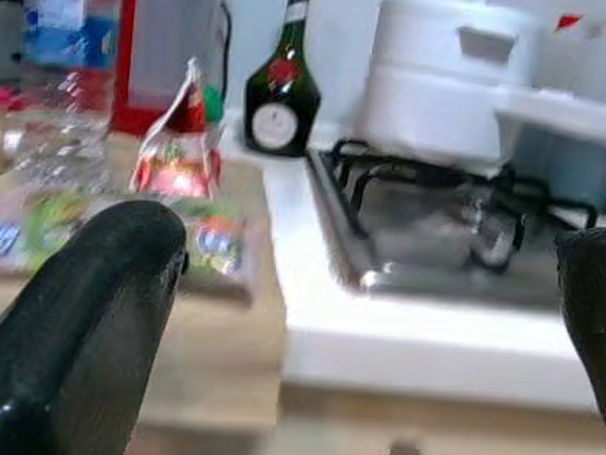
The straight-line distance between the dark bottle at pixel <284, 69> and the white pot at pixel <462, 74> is 234 mm.
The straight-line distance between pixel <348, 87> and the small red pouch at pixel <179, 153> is 461 mm.
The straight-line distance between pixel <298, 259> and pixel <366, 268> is 55 mm.
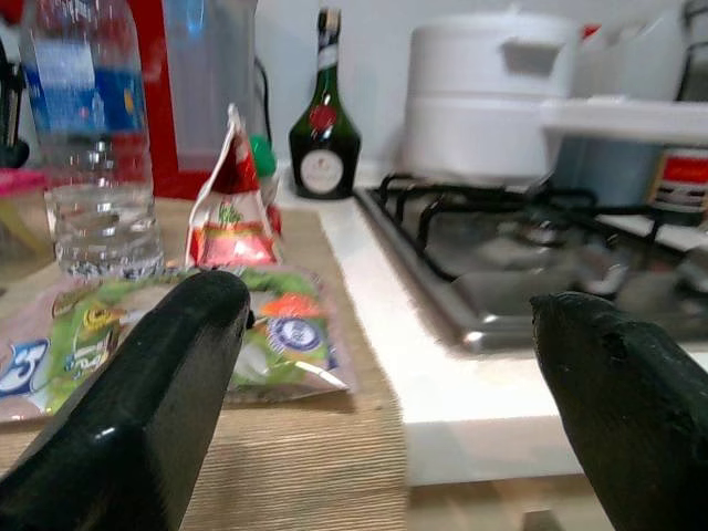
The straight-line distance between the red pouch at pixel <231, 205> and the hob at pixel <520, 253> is 223 mm.
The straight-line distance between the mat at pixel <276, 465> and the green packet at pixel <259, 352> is 42 mm.
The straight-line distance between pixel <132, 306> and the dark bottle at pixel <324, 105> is 454 mm.
